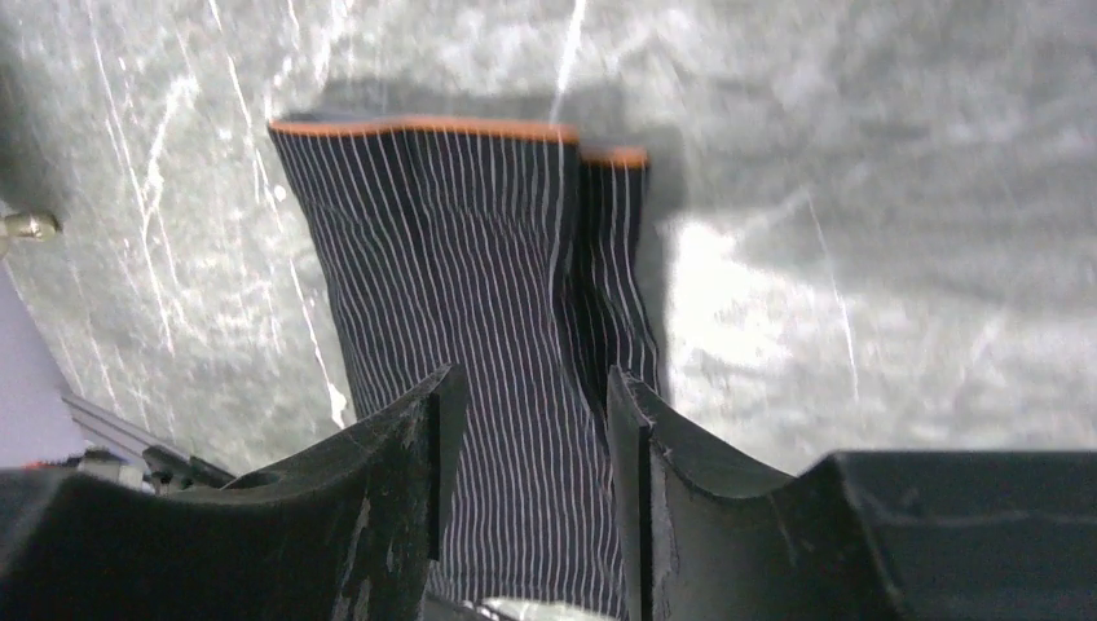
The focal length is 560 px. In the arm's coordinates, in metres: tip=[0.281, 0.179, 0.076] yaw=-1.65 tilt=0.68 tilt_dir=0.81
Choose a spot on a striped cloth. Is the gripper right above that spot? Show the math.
Striped cloth: at (474, 219)
Going straight down, the gripper lands at: (631, 298)
Offset right in the picture ≈ -0.061 m
Offset up in the picture ≈ 0.020 m
Picture right, in the arm's axes = (cos(yaw), sin(yaw)) = (cos(-1.65), sin(-1.65)) = (-0.079, -0.997)
Picture up, in the arm's axes = (-sin(yaw), cos(yaw)) = (0.997, -0.079)
Move = offset right × picture right + offset up × picture up = -0.061 × (-0.079, -0.997) + 0.020 × (0.997, -0.079) = (0.025, 0.059) m
Goal = tip + move = (0.281, 0.179) + (0.025, 0.059) = (0.306, 0.238) m
Distance to move = √(0.025² + 0.059²) = 0.064 m
Lined up (within 0.02 m)? 0.064 ≥ 0.02, so no
